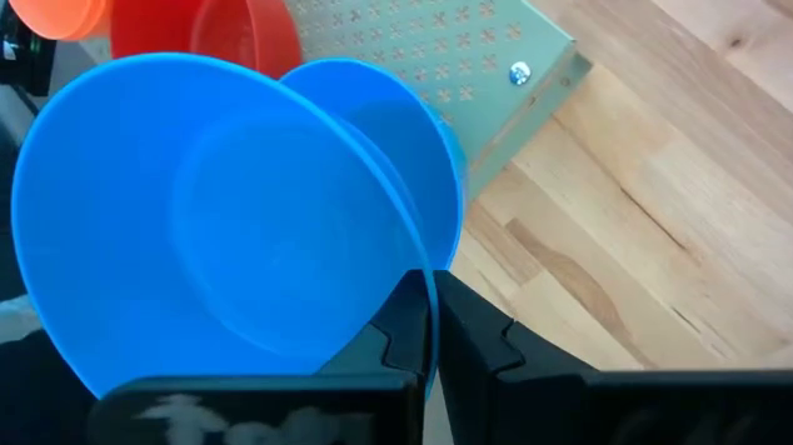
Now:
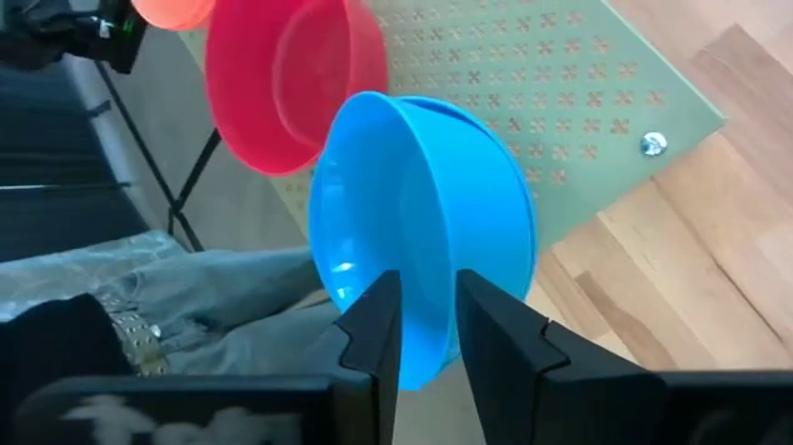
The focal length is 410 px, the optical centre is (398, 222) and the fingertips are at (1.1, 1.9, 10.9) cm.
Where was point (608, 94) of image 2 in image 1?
[474, 33]
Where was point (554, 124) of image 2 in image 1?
[434, 70]
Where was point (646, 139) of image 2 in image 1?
[512, 70]
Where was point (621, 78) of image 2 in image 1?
[482, 17]
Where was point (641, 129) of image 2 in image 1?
[507, 61]
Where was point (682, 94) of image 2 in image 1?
[534, 23]
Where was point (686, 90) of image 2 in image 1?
[536, 19]
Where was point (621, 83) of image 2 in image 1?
[483, 21]
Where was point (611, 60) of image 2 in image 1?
[472, 2]
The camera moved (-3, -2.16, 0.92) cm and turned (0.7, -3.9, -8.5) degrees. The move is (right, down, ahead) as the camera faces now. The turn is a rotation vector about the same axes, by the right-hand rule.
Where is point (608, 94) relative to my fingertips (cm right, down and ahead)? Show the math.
Match in image 1: (474, 33)
Lens distortion: small
With the camera's turn undone = (474, 33) rotated by (-0.7, 3.9, 8.5) degrees = (530, 51)
Disparity in x = 530 - 608 = -78 px
Pixels from centre = 530 - 398 = 132 px
Depth = (focal length * move right - pixels from centre * move ahead) / disparity = (410 * (-3) - 132 * 0.92) / (-78) = (-1230 - 121.44) / (-78) = -1351.44 / (-78) = 17.3 cm
Right of the camera ≈ 9.0 cm
Down from the camera ≈ -5.5 cm
Offset = (right, down, depth) - fingertips = (9.0, -5.5, 17.3) - (1.1, 1.9, 10.9) = (7.9, -7.4, 6.4) cm
Between the fingers? no
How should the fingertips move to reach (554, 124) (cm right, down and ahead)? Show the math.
Match in image 1: (434, 70)
Lens distortion: small
With the camera's turn undone = (434, 70) rotated by (-0.7, 3.9, 8.5) degrees = (484, 83)
Disparity in x = 484 - 554 = -70 px
Pixels from centre = 484 - 398 = 86 px
Depth = (focal length * move right - pixels from centre * move ahead) / disparity = (410 * (-3) - 86 * 0.92) / (-70) = (-1230 - 79.12) / (-70) = -1309.12 / (-70) = 18.7 cm
Right of the camera = (x - centre x) * depth / focal length = (554 - 398) * 18.7 / 410 = 7.1 cm
Down from the camera = (y - centre y) * depth / focal length = (124 - 222) * 18.7 / 410 = -4.5 cm
Offset = (right, down, depth) - fingertips = (7.1, -4.5, 18.7) - (1.1, 1.9, 10.9) = (6.0, -6.4, 7.8) cm
Between the fingers? no
